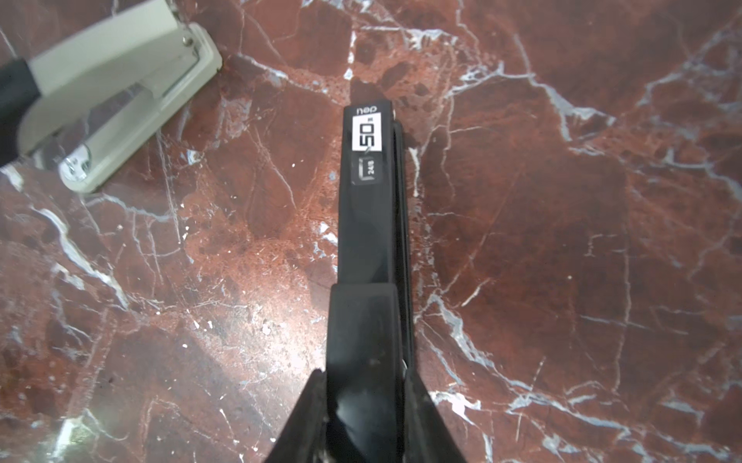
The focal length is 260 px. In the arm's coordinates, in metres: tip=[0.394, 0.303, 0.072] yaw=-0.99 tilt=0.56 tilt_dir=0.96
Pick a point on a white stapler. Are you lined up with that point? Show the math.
White stapler: at (140, 47)
Going straight down, the gripper lands at: (358, 382)
Offset right in the image ≈ -0.131 m
Offset up in the image ≈ 0.152 m
Image right, in the arm's axes = (cos(yaw), sin(yaw)) = (cos(-0.99), sin(-0.99)) = (0.549, -0.836)
Image up, in the arm's axes = (-sin(yaw), cos(yaw)) = (0.836, 0.549)
Move = offset right × image right + offset up × image up = -0.131 × (0.549, -0.836) + 0.152 × (0.836, 0.549) = (0.055, 0.193) m
Goal = tip + move = (0.394, 0.303) + (0.055, 0.193) = (0.449, 0.496) m
Length of the move = √(0.055² + 0.193²) = 0.201 m
Lined up (within 0.02 m)? 0.201 ≥ 0.02, so no
